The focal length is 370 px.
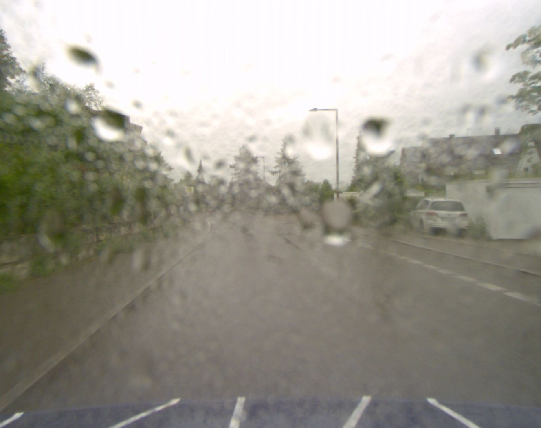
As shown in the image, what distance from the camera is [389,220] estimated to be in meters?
19.0

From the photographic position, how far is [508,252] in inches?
433

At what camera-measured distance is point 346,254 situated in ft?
39.6

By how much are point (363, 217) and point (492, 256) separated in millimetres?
12904

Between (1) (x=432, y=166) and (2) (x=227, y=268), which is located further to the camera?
(1) (x=432, y=166)

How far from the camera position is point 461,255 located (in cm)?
1074

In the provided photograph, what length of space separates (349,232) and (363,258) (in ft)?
29.0

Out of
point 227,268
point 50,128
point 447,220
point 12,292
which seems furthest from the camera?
point 50,128

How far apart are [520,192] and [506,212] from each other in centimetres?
91

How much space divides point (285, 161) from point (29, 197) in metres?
45.3

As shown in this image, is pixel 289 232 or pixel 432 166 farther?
pixel 432 166

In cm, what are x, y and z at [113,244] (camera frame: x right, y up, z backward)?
(-530, -101, -1195)

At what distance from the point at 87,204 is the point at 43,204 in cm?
391

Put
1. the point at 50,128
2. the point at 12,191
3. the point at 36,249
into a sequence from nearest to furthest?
the point at 12,191
the point at 36,249
the point at 50,128

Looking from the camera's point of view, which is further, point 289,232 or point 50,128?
point 289,232

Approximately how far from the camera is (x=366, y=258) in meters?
11.0

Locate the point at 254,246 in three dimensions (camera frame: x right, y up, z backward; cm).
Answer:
(-73, -130, -1466)

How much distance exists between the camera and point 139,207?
15.5m

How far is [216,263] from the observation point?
11.1 metres

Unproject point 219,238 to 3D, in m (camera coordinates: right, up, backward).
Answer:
(-2.73, -1.27, -18.95)

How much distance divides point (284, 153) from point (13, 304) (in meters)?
45.7

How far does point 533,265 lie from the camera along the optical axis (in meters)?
8.96

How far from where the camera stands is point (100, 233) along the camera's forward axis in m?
11.5
